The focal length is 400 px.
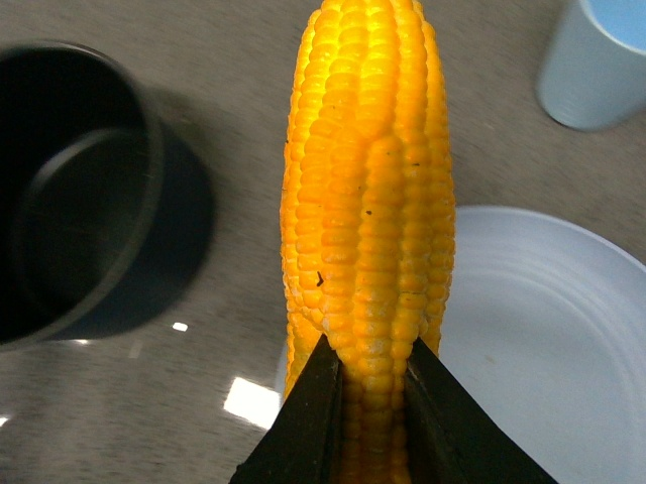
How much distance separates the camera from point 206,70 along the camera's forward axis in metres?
0.333

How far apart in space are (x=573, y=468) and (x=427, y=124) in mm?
225

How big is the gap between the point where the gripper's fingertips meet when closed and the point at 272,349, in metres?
0.178

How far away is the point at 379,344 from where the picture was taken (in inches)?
3.28

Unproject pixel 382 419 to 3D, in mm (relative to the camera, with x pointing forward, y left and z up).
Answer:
(83, -12, -36)

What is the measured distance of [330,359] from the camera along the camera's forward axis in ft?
0.277

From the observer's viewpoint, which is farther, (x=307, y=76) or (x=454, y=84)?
(x=454, y=84)

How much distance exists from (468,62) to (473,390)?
231mm

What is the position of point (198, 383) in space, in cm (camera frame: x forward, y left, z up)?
(27.0, 8.4, -9.2)

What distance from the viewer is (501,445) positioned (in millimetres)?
63

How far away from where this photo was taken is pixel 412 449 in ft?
0.259

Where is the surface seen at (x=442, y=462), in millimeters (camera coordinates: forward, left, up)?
(65, -19, -35)

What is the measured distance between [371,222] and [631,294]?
21.9cm

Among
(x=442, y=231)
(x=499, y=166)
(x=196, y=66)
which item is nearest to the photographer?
(x=442, y=231)

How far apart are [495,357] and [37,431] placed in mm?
311

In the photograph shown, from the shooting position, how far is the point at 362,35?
0.098 m

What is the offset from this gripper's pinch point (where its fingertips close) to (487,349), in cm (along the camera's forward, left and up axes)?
(13.9, -9.0, -3.9)

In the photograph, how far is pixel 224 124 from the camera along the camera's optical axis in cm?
31.5

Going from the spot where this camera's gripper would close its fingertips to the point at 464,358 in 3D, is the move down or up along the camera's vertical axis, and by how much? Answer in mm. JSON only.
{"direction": "down", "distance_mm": 45}

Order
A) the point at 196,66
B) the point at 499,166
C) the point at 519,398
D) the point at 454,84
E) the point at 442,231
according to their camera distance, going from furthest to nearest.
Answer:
the point at 196,66
the point at 454,84
the point at 499,166
the point at 519,398
the point at 442,231

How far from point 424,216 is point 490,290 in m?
0.175

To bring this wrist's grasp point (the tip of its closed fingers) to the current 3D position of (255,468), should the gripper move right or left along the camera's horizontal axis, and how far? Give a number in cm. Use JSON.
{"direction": "left", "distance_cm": 1.8}

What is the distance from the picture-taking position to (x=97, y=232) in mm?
290

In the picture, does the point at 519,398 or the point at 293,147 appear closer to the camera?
the point at 293,147

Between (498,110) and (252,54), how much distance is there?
0.197 metres

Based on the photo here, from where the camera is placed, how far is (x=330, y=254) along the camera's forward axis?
8.5cm
